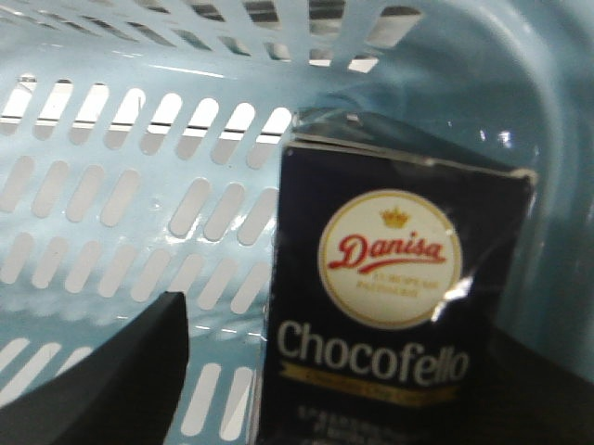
- hmm, the basket... left of my hand or right?
- left
- How much approach distance remains between the fingertips and the basket?
- 4.8 in
